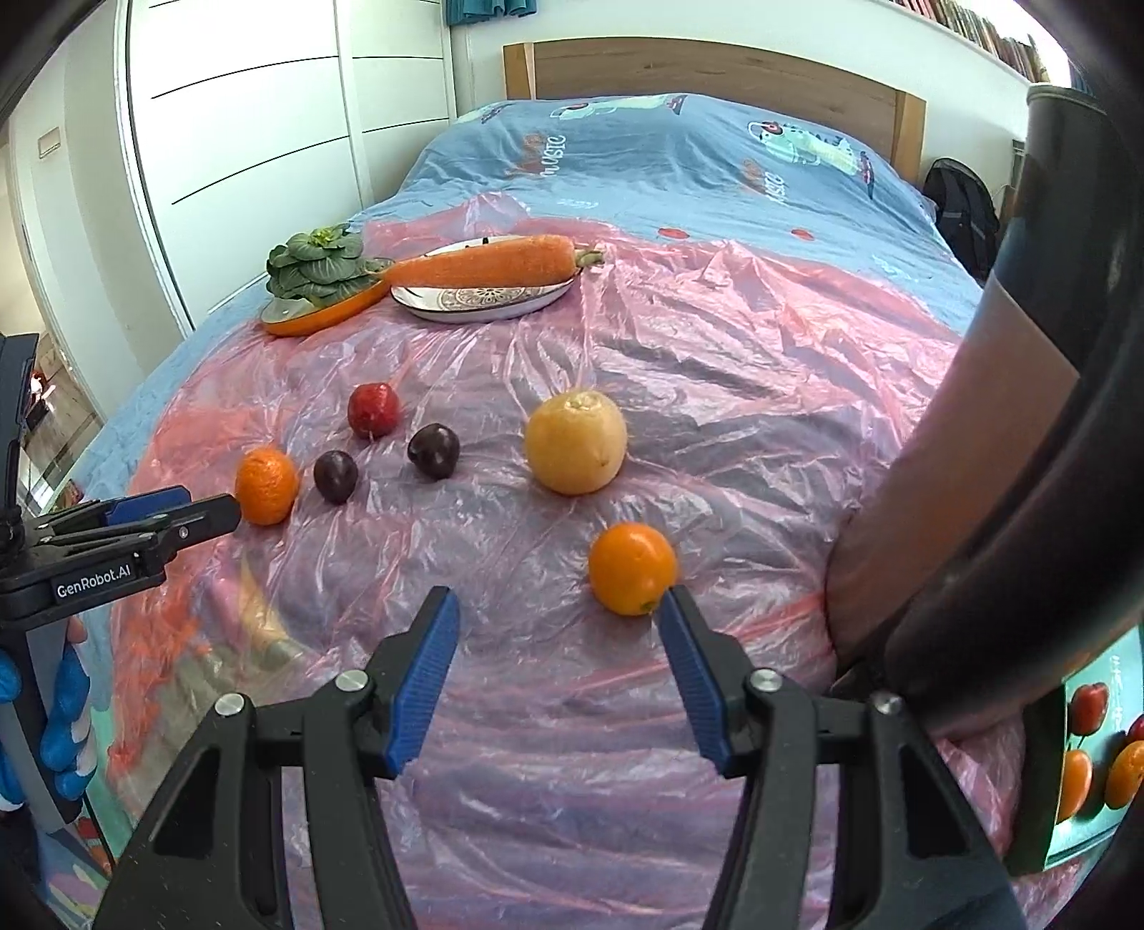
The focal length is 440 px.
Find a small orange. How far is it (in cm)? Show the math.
Position in the image: (631, 567)
Endpoints: (600, 604), (659, 532)
Span in the image = sqrt((659 - 600)^2 + (604 - 532)^2) = 93 px
Actual span: about 3.7 cm
Distance = focal length * actual span / span in the image = 440 * 3.7 / 93 = 17.5 cm
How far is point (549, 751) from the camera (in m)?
0.136
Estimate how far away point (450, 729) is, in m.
0.144
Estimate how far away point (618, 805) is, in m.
0.120
